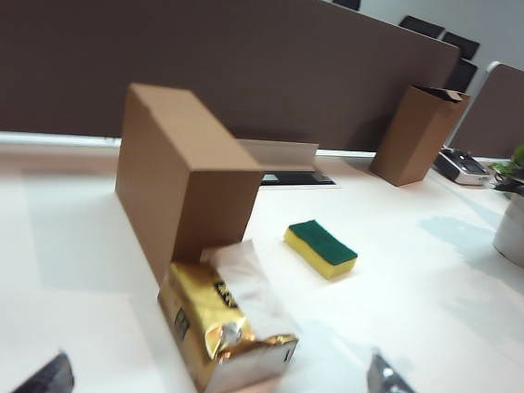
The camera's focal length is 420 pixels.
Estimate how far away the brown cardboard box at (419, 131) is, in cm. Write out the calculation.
Physical span ≈ 25.3 cm
Edges: (393, 184), (441, 89)
Apparent span = √((441 − 393)² + (184 − 89)²) = 106 px
Depth = focal length × physical span ÷ apparent span = 420 × 25.3 ÷ 106 = 100.2 cm
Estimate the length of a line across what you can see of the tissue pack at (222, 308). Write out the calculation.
Physical span ≈ 13.6 cm
Edges: (203, 263), (254, 382)
Apparent span = √((254 − 203)² + (382 − 263)²) = 129 px
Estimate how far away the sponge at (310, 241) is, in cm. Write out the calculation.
Physical span ≈ 11.4 cm
Edges: (290, 226), (347, 270)
Apparent span = √((347 − 290)² + (270 − 226)²) = 72 px
Depth = focal length × physical span ÷ apparent span = 420 × 11.4 ÷ 72 = 66.5 cm
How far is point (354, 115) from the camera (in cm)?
107.3
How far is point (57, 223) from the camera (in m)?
0.560
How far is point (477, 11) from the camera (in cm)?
416.3
